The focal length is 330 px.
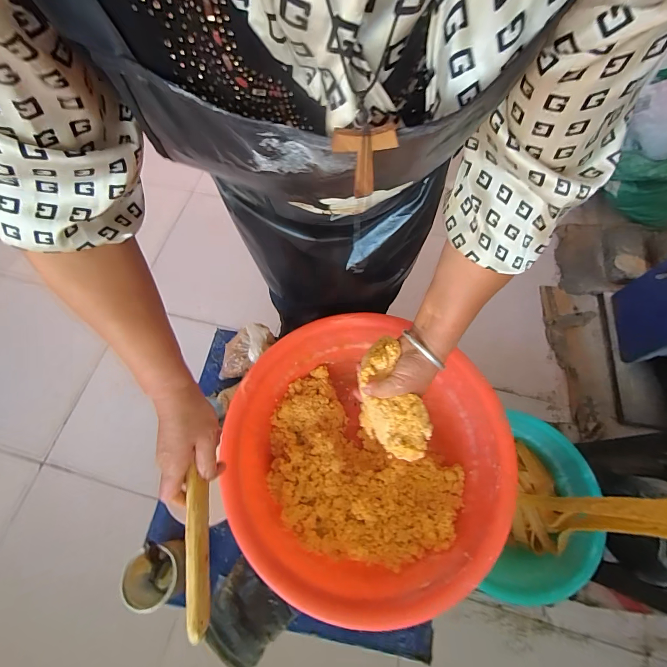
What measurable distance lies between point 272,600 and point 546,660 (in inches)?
33.37

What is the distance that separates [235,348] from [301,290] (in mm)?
196

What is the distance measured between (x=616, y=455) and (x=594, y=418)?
12.6 cm

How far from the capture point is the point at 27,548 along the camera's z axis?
1104 mm

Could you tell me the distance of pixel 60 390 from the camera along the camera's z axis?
1280 millimetres

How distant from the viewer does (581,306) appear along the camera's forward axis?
131.1 centimetres

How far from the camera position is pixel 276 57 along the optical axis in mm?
156

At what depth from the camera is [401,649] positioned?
20.86 inches

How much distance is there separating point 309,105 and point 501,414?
1.605 feet

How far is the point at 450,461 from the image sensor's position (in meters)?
0.601

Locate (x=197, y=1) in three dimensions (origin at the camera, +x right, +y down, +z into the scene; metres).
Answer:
(-0.055, -0.135, 0.135)

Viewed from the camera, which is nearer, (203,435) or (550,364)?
(203,435)

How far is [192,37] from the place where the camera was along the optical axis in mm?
151

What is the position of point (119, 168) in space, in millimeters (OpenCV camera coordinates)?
(-160, -123, 248)

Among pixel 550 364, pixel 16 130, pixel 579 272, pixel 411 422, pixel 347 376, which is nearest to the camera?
pixel 16 130

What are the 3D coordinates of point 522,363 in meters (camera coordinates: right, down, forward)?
(0.714, 0.113, 1.250)

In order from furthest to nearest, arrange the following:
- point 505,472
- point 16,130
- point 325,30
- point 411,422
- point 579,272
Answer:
point 579,272
point 505,472
point 411,422
point 16,130
point 325,30

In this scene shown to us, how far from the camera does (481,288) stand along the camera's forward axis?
0.369 m

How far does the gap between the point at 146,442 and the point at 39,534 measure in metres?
0.486

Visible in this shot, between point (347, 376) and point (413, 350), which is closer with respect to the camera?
point (413, 350)

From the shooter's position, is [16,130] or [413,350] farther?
[413,350]

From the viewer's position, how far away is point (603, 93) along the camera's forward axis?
0.691 feet

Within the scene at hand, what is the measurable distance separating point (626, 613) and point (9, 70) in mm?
1504
